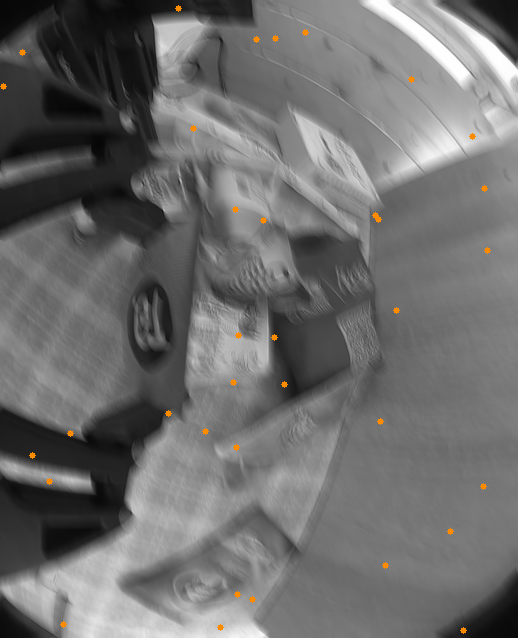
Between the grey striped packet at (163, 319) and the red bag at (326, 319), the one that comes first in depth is the grey striped packet.
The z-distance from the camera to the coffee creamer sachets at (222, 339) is 12 cm.
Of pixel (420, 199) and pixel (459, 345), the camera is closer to pixel (459, 345).
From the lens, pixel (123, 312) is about 13 cm away.
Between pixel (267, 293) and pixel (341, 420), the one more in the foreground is pixel (267, 293).
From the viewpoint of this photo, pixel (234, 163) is 15 cm away.
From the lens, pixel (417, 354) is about 15 cm away.
